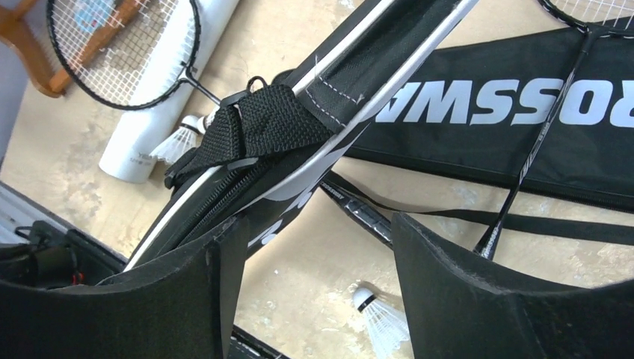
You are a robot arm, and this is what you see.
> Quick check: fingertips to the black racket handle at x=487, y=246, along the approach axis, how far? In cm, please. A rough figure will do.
About 7 cm.
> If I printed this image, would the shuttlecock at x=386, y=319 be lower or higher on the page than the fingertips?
Lower.
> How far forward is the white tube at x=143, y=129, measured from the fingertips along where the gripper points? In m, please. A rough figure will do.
About 0.25 m.
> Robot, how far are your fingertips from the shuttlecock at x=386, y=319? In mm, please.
About 254 mm.
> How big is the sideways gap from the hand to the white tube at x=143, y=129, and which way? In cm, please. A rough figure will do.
Left 24 cm.
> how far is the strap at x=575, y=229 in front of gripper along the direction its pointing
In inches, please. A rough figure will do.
About 4 in.
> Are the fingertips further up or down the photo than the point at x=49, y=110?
Down.
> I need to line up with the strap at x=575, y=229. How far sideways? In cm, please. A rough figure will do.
Right 27 cm.
